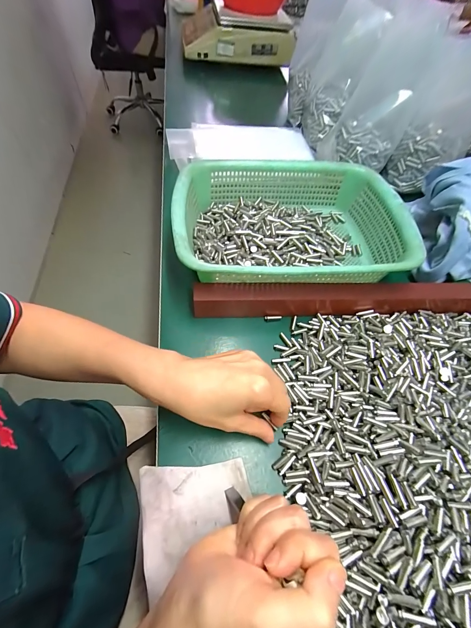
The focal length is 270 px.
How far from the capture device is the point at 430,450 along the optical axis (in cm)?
23.7

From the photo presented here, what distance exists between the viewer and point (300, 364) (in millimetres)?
308

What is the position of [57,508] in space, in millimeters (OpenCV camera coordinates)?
(-148, 161, 226)

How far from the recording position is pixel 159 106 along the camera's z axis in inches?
83.91

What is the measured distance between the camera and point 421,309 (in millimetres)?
359

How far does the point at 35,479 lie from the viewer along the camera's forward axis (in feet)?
0.646

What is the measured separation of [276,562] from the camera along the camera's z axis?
0.150 metres

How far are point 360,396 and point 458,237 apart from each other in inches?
9.10

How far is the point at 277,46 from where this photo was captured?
77.7cm

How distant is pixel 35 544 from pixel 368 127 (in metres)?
0.677

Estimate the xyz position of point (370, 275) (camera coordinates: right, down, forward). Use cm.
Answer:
(16.4, -4.6, 33.1)

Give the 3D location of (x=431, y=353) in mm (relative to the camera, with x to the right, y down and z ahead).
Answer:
(211, 43, 294)

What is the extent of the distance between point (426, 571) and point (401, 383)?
0.139m

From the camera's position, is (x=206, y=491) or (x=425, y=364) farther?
(x=425, y=364)

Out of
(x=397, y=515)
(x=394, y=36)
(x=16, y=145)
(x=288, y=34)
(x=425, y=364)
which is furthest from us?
(x=16, y=145)

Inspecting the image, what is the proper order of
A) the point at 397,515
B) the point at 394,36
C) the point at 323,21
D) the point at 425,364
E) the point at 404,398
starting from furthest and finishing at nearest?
the point at 323,21, the point at 394,36, the point at 425,364, the point at 404,398, the point at 397,515

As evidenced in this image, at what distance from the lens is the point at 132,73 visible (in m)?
1.729

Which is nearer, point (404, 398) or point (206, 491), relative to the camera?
point (206, 491)

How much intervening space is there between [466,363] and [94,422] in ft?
1.557

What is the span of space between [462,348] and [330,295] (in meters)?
0.155

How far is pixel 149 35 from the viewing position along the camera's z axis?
1510mm

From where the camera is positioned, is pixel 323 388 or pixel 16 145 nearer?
pixel 323 388

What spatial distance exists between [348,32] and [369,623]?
2.641ft
